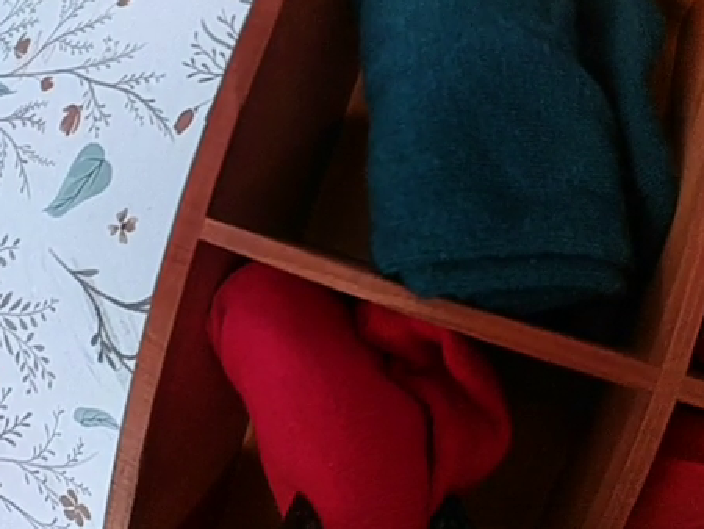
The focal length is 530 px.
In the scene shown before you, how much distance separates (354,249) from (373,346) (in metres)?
0.041

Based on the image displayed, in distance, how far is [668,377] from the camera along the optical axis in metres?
0.067

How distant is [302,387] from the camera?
82 mm

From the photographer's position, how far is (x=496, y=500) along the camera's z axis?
0.114m

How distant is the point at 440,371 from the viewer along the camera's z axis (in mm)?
91

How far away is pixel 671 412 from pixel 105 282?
0.155 metres

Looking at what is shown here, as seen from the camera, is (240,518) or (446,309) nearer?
(446,309)

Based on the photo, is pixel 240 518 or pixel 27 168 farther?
pixel 27 168

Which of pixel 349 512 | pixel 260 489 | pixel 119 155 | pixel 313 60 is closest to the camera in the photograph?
pixel 349 512

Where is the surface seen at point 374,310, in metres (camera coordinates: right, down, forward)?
(0.004, 0.008, 0.090)

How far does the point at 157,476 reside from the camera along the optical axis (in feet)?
0.327

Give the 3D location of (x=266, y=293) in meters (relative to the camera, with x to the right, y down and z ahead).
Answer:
(-0.015, 0.005, 0.092)

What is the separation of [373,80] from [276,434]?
0.062 m

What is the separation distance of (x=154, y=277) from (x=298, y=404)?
0.088 meters

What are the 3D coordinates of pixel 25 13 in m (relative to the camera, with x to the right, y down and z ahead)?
(-0.142, -0.106, 0.182)

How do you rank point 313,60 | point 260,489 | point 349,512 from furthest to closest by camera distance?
point 260,489 > point 313,60 > point 349,512

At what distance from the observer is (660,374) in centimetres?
6.8

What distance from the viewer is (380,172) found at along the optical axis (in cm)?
8.4

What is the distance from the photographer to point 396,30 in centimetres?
8.5

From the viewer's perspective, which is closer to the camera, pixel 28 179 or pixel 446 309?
pixel 446 309

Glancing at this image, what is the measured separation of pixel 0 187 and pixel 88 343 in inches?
3.09

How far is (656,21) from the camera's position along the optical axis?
0.287ft

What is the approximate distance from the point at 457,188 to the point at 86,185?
135 mm
